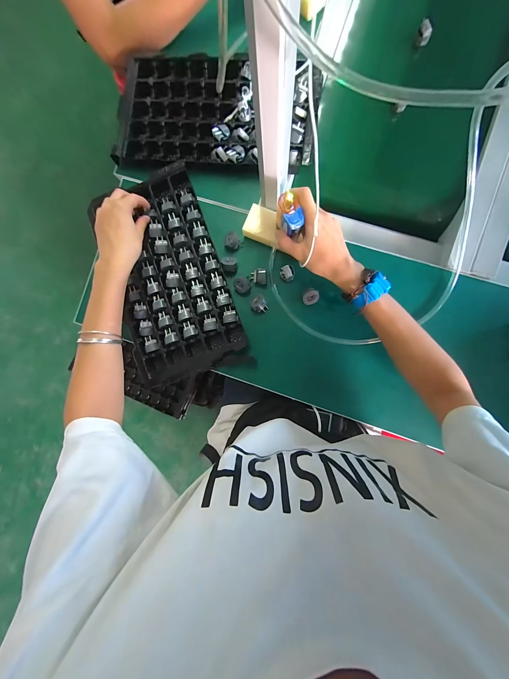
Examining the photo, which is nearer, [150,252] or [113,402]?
[113,402]

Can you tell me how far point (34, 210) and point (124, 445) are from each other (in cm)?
174.1

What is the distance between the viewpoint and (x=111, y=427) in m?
0.32

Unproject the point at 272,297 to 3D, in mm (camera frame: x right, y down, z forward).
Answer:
(32, -74, 441)

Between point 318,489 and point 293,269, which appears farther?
point 293,269

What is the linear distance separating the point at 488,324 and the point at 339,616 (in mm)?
480

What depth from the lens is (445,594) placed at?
6.31 inches

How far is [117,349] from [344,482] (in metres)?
0.34

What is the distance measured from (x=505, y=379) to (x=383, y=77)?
1.943 ft

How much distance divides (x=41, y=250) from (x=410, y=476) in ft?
5.79

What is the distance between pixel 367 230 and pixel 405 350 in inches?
9.80

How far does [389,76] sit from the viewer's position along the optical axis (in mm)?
467

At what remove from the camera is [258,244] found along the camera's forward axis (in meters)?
0.45

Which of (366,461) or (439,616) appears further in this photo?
(366,461)

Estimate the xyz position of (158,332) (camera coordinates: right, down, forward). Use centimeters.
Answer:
(-17.1, -1.3, 44.3)

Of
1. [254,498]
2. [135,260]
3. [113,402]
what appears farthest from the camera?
[135,260]

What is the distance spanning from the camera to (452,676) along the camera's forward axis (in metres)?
0.13

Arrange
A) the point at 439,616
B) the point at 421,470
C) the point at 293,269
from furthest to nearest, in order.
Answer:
1. the point at 293,269
2. the point at 421,470
3. the point at 439,616

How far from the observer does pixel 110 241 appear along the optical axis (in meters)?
0.37

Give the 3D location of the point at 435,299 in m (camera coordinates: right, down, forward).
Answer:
(0.309, -0.069, 0.423)

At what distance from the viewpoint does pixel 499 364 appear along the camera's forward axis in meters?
0.42

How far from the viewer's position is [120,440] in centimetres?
30.9

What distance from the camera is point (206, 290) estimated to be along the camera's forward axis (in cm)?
43.7
